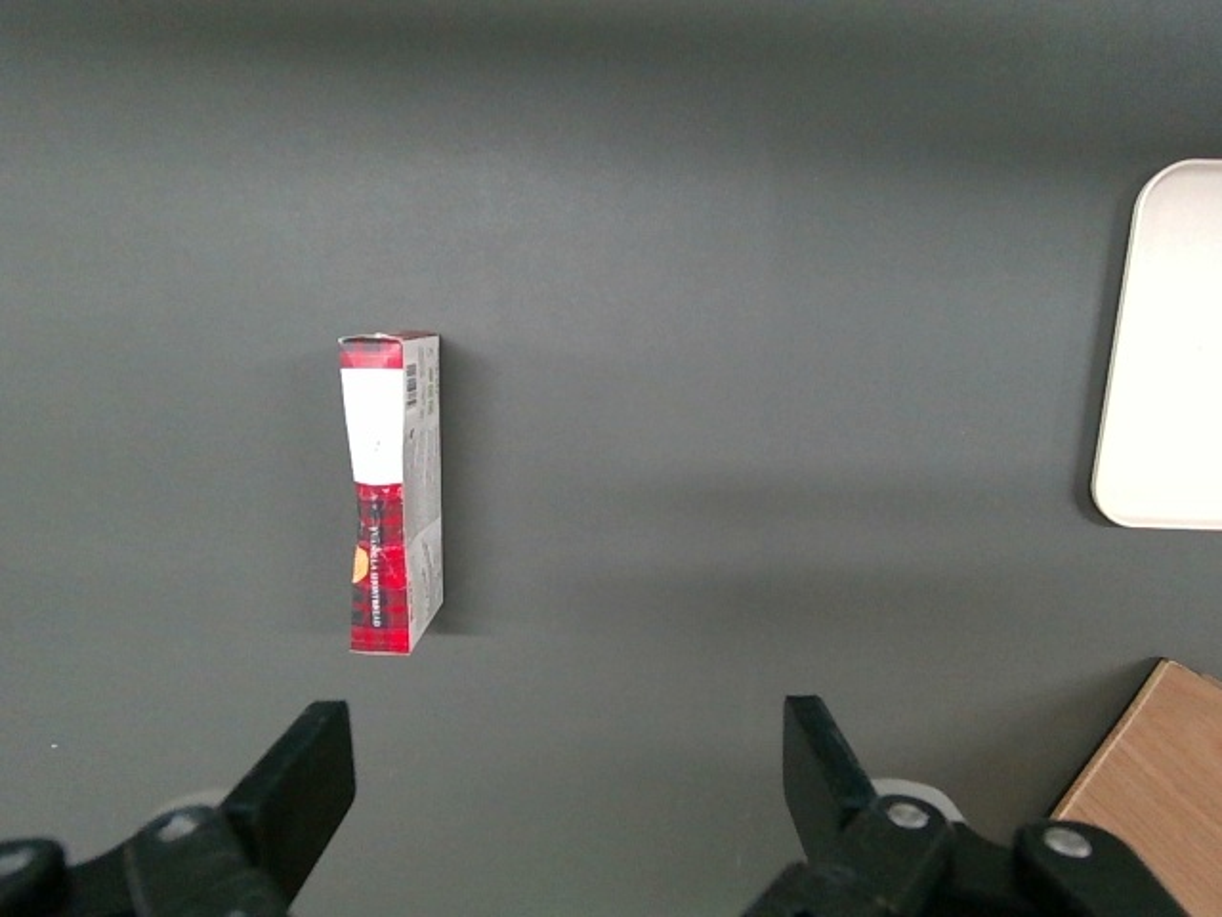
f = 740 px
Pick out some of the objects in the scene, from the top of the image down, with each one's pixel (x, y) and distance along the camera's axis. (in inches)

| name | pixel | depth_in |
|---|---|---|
| red and white box | [390, 381] | 17.2 |
| white tray | [1159, 453] | 21.6 |
| brown wooden block | [1156, 780] | 21.5 |

